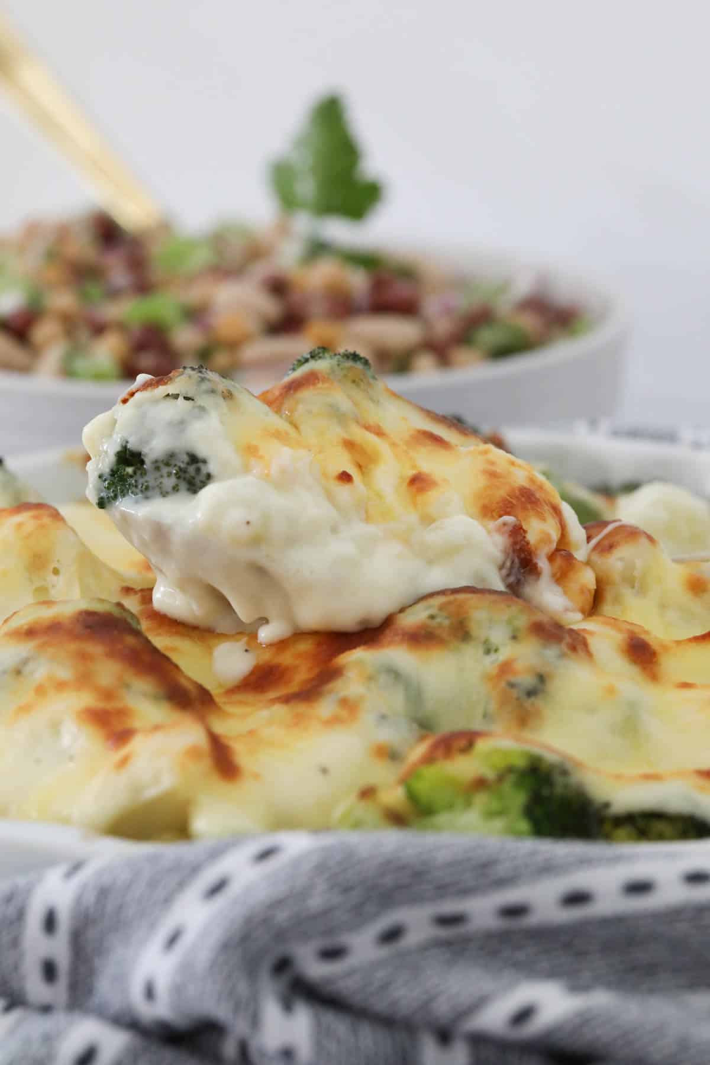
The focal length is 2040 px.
| range to the broccoli floret seen at (503, 797) | 37 centimeters. |
